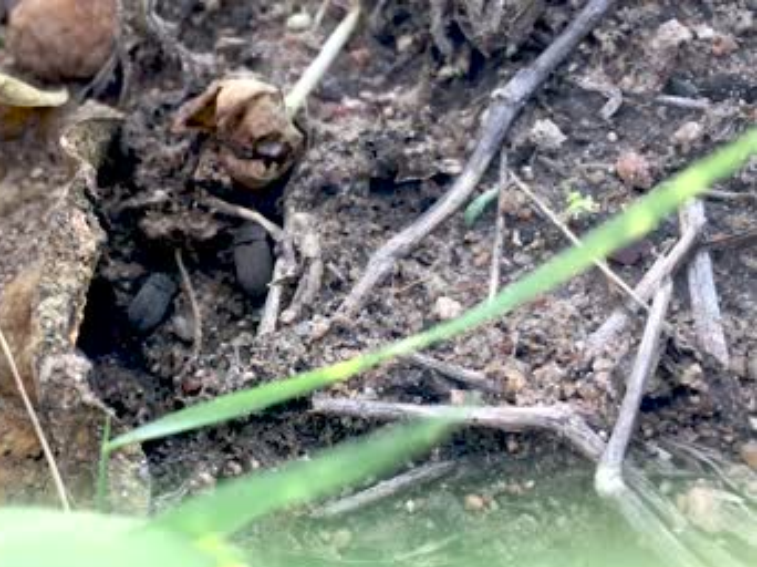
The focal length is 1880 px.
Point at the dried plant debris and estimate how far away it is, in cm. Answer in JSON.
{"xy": [244, 129], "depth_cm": 22.5}
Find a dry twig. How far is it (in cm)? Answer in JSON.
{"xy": [627, 424], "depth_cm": 19.1}
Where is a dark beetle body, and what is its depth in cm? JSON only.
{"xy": [253, 260], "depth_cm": 22.4}
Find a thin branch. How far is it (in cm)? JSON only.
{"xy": [25, 397], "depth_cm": 20.8}
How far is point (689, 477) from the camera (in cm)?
19.0
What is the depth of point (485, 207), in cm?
22.0
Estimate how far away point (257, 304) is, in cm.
22.3
